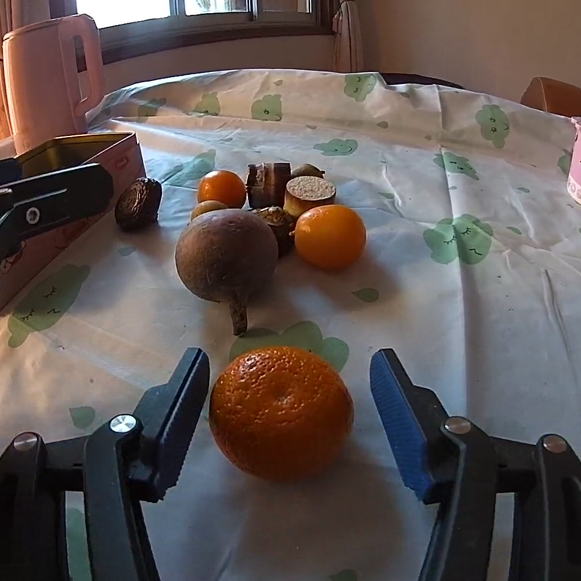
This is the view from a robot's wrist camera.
The vertical direction in the picture that takes the large orange at (281, 410) to the smaller orange at (329, 235) is up.
toward the large orange at (281, 410), the camera-relative depth direction for the smaller orange at (329, 235): closer
